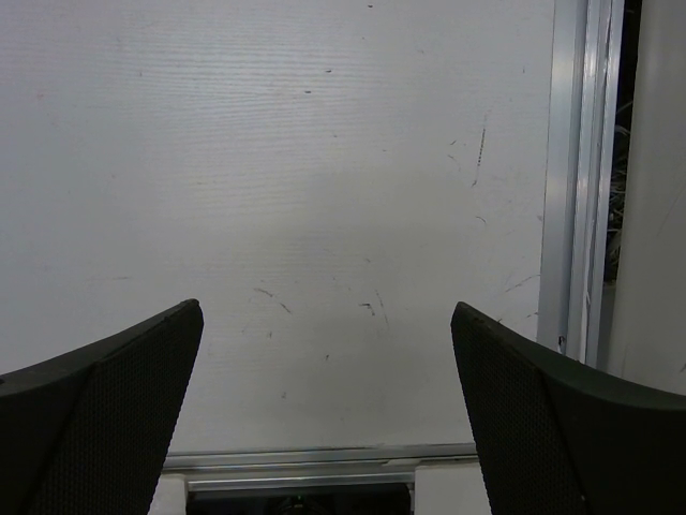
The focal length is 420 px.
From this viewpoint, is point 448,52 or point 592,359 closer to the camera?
point 448,52

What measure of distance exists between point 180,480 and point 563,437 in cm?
37.7

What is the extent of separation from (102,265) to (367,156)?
231mm

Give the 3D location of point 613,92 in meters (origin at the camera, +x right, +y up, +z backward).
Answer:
(0.226, 0.143, -0.346)

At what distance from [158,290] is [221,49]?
7.67 inches

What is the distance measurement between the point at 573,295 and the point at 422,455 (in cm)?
19.5

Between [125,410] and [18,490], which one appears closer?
[18,490]

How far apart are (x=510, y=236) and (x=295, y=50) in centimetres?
22.6

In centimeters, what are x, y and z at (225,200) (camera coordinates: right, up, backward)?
(-9.4, 5.1, -33.4)

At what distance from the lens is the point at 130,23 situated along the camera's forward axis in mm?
310

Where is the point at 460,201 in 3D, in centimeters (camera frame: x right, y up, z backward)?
(9.5, 5.1, -34.1)

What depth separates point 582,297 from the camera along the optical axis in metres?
0.37

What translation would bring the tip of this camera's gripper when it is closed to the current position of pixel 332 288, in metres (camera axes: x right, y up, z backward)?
(-0.002, -0.003, -0.199)

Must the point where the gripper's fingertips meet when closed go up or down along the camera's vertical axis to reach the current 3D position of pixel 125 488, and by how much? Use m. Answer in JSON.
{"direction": "down", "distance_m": 0.037}

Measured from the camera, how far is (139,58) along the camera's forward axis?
314mm

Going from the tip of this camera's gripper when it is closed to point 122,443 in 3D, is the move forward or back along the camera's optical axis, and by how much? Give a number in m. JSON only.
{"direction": "back", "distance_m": 0.052}

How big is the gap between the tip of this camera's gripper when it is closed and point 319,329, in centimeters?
20.9

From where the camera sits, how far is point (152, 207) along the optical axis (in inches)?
13.08

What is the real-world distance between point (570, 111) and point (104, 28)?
36.7cm

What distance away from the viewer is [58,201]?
329mm

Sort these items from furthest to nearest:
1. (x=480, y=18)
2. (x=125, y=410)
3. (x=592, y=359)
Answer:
(x=592, y=359) → (x=480, y=18) → (x=125, y=410)

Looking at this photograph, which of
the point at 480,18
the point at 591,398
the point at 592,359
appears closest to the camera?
the point at 591,398

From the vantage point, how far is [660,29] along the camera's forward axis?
1.093 ft

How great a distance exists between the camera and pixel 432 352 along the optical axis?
0.36 metres

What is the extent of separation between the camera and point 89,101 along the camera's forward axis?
31.8 cm

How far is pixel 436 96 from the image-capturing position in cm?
32.7

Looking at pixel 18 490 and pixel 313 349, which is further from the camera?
pixel 313 349
